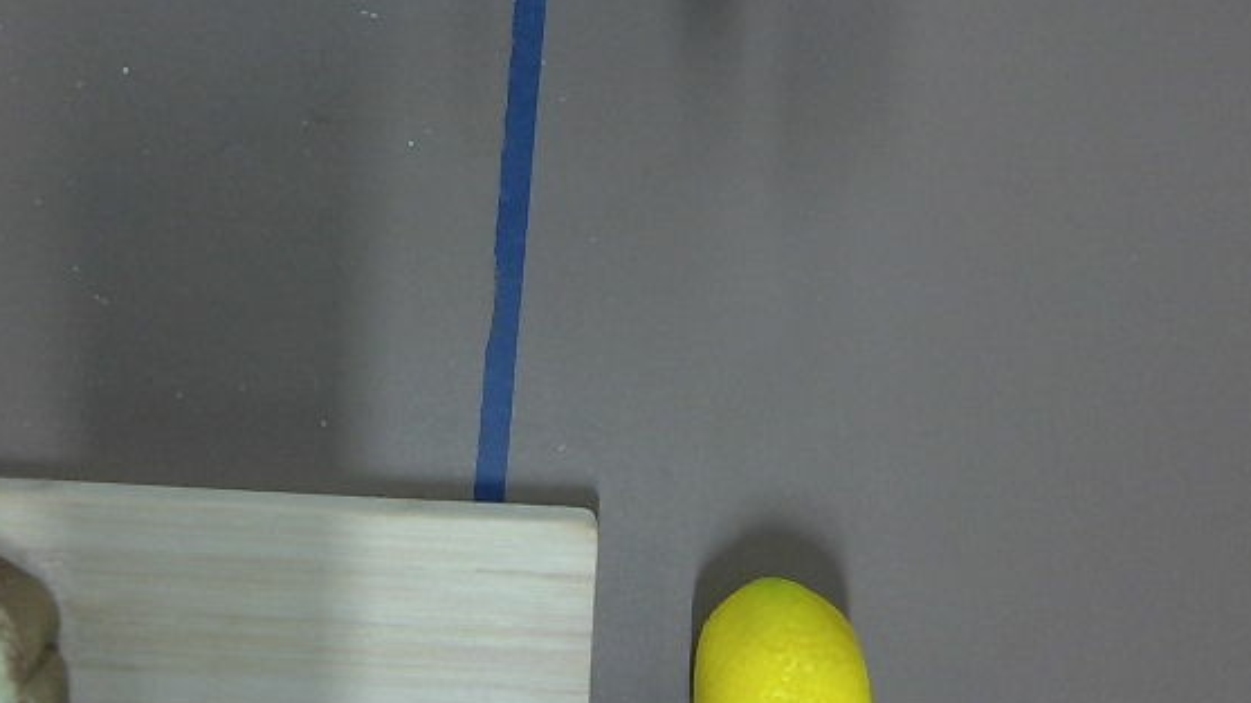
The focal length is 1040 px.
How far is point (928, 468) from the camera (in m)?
0.338
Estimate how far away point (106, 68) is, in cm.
32.3
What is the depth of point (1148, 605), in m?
0.343
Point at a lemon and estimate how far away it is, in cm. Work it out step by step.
Position in the image: (782, 686)
Edges: (695, 681), (868, 681)
Size in pixels = 868 - 695 = 173 px
Physical size ≈ 5.1 cm
Distance = focal length · physical size / size in pixels = 1040 · 5.1 / 173 = 30.7 cm
